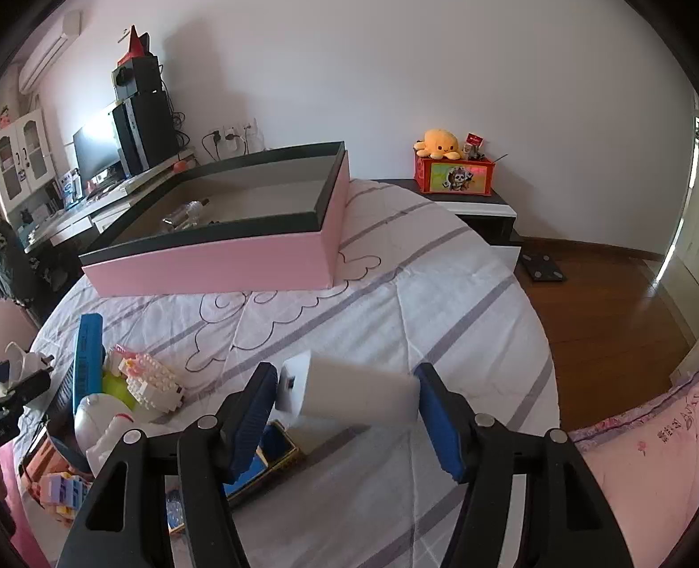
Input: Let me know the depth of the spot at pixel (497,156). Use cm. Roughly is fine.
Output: 112 cm
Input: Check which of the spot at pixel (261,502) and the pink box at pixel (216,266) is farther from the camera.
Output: the pink box at pixel (216,266)
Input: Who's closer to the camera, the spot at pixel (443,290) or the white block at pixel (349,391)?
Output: the white block at pixel (349,391)
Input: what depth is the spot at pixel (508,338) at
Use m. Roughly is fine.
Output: 0.14 m
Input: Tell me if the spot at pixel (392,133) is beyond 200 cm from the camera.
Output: nope
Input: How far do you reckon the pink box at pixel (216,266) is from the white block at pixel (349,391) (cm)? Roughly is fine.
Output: 15 cm
